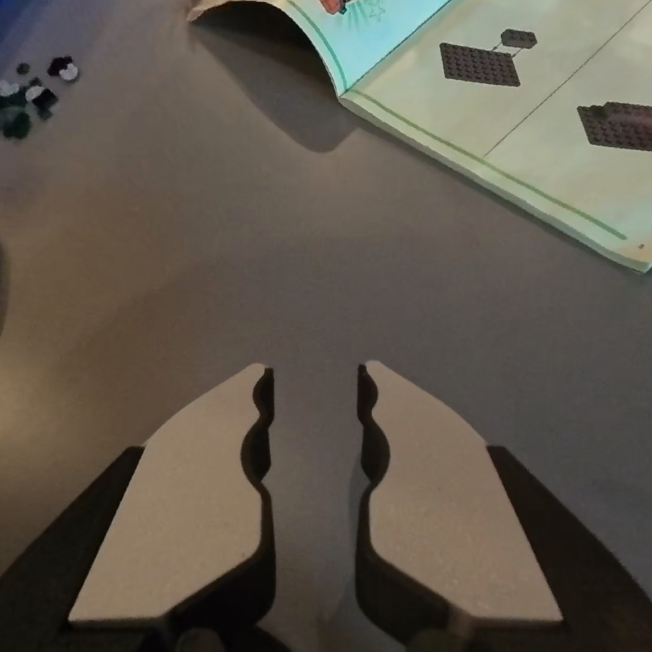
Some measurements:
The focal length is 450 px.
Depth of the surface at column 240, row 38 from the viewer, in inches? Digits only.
14.2

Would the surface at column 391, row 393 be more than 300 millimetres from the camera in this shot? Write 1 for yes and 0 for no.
0

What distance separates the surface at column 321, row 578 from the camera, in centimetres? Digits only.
17.0

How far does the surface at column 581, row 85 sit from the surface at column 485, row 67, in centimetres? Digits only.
5.3

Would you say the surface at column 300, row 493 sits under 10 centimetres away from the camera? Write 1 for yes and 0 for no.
0

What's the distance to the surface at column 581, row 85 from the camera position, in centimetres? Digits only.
26.7

